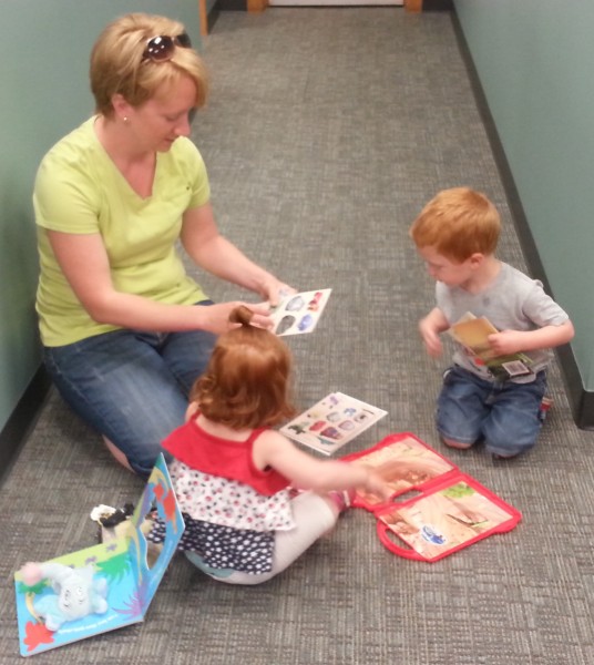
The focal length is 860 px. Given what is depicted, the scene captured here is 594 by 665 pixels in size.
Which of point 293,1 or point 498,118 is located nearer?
point 498,118

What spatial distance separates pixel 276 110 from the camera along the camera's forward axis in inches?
158

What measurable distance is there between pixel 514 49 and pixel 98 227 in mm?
2024

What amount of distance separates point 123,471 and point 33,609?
0.43m

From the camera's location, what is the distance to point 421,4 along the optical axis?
536 centimetres

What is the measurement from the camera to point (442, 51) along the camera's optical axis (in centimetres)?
473

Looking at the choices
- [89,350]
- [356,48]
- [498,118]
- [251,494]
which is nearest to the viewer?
[251,494]

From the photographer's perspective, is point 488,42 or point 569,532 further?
point 488,42

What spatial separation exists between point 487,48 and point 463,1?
1017 mm

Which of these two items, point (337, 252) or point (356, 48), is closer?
point (337, 252)

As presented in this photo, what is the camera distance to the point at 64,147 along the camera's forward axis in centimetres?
184

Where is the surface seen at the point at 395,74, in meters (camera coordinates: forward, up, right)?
(4.41, 1.32, 0.50)

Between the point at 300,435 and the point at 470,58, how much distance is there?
119 inches

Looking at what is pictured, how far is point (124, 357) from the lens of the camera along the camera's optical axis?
196 centimetres

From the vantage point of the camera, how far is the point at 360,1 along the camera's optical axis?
17.9 ft

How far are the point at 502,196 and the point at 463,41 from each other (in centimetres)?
186

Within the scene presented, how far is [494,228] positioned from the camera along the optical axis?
183cm

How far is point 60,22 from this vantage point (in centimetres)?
240

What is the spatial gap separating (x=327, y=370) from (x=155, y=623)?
897 millimetres

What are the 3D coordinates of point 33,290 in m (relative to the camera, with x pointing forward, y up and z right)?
(2.18, 0.11, -0.67)

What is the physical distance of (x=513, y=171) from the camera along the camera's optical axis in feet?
10.4

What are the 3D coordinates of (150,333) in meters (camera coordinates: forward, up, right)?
(2.05, 0.00, -0.35)

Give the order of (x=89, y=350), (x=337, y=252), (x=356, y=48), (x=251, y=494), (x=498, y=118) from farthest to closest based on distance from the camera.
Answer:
(x=356, y=48) > (x=498, y=118) > (x=337, y=252) > (x=89, y=350) > (x=251, y=494)
